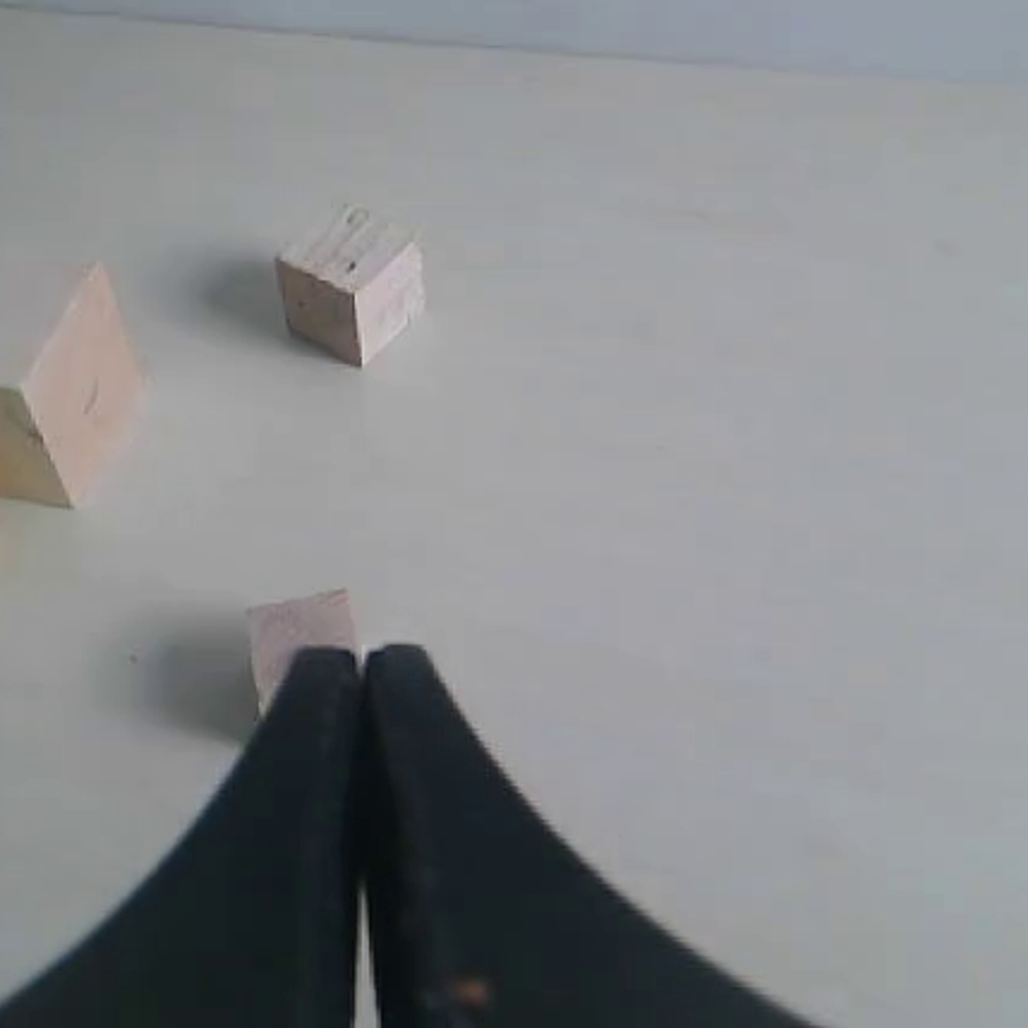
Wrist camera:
Question: Where, left or right, would the small cube at 353,279 be in a left-right mirrored copy of the picture?
Answer: Right.

Question: Is the small cube at 353,279 closest to the left or right edge of the photo?
Answer: Left.

